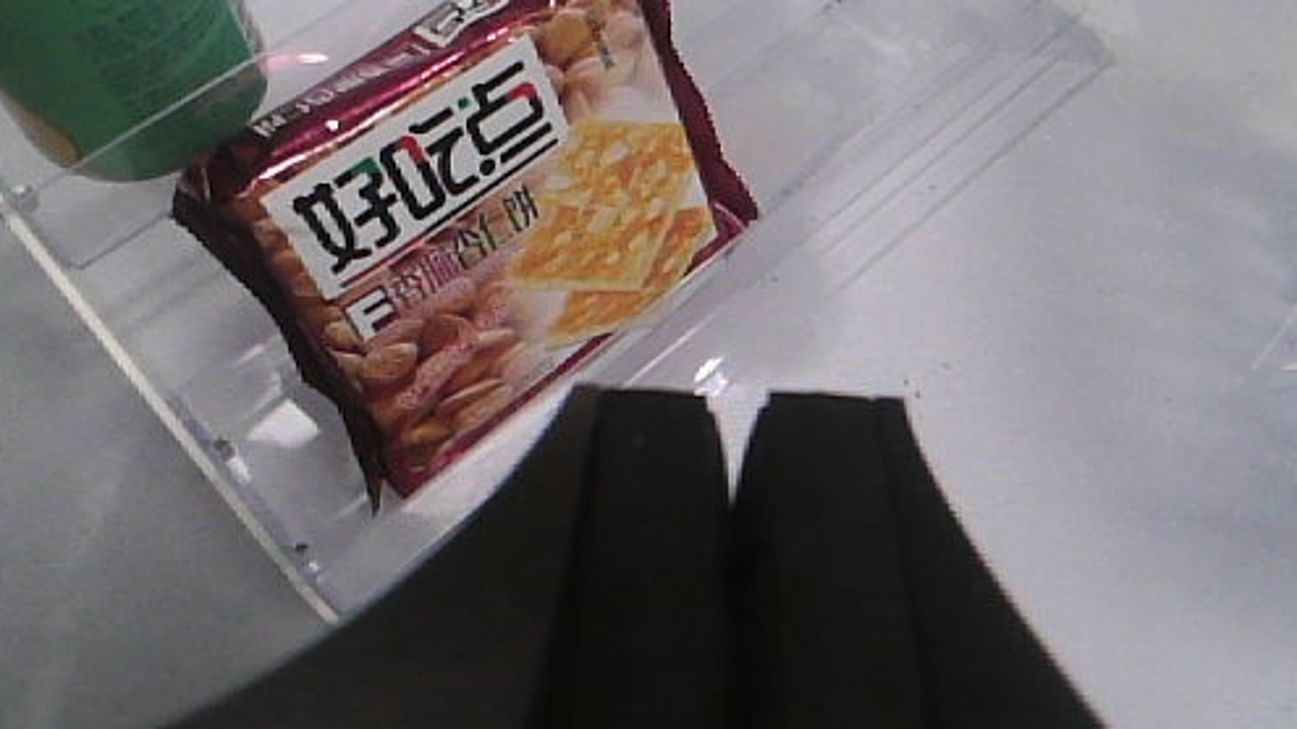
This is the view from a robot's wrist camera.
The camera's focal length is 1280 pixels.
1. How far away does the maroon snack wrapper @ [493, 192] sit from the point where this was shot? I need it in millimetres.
349 millimetres
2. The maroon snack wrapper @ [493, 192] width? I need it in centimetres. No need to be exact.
14 centimetres
